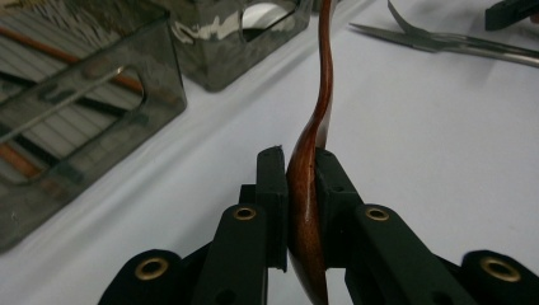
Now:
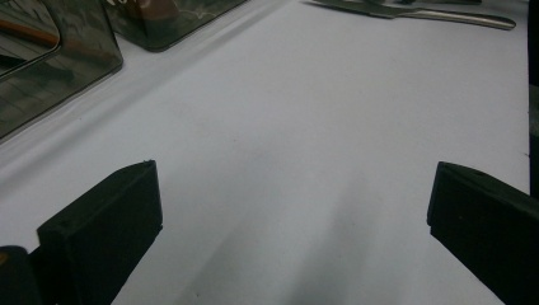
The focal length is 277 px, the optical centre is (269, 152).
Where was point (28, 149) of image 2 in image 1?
[115, 188]
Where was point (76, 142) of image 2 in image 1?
[153, 183]
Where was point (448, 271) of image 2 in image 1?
out of view
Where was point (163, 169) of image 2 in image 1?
hidden
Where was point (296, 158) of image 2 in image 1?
hidden
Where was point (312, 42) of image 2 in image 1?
[357, 80]
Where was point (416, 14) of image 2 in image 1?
[460, 50]
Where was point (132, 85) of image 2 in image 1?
[196, 126]
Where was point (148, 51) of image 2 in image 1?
[207, 91]
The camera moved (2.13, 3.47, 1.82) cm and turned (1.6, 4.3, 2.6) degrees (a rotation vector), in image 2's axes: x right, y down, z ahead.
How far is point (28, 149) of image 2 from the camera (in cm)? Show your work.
In image 1: (115, 188)
Lens distortion: small
With the camera's turn undone = (115, 188) rotated by (-1.6, -4.3, -2.6) degrees = (88, 206)
Shift in x = 88 - 28 = 60 px
Pixels from centre = 88 - 269 = -181 px
Depth = (focal length * move right - pixels from centre * move ahead) / shift = (277 * 2.13 - (-181) * 1.82) / 60 = (590.01 - (-329.42)) / 60 = 919.43 / 60 = 15.3 cm
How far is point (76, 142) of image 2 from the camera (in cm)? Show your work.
In image 1: (153, 183)
Lens distortion: small
With the camera's turn undone = (153, 183) rotated by (-1.6, -4.3, -2.6) degrees = (129, 198)
Shift in y = 198 - 142 = 56 px
Pixels from centre = 198 - 152 = 46 px
Depth = (focal length * move down - pixels from centre * move ahead) / shift = (277 * 3.47 - 46 * 1.82) / 56 = (961.19 - 83.72) / 56 = 877.47 / 56 = 15.7 cm
